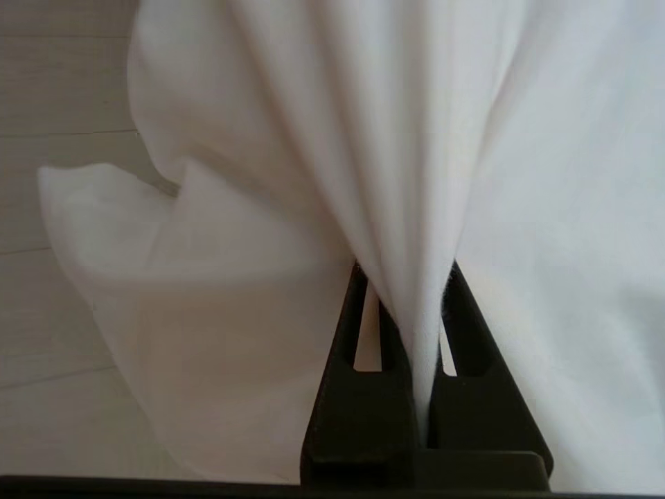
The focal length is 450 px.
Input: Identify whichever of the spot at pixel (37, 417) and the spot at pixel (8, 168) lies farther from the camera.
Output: The spot at pixel (8, 168)
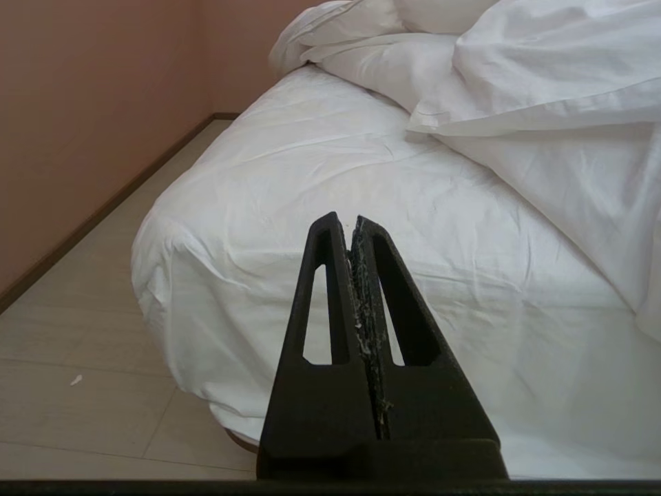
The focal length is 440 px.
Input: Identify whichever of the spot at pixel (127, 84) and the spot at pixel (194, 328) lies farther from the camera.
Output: The spot at pixel (127, 84)
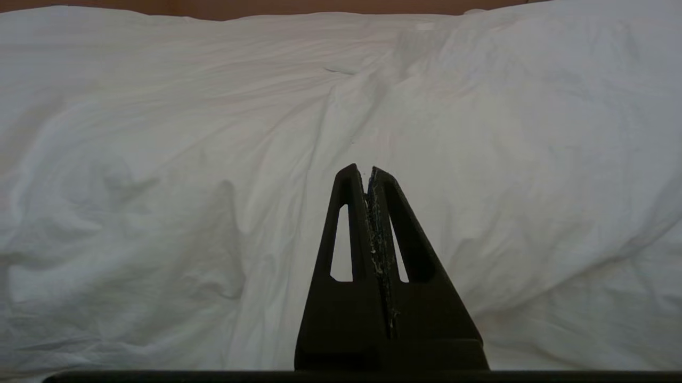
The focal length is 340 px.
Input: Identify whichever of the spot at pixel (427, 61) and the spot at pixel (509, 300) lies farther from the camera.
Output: The spot at pixel (427, 61)
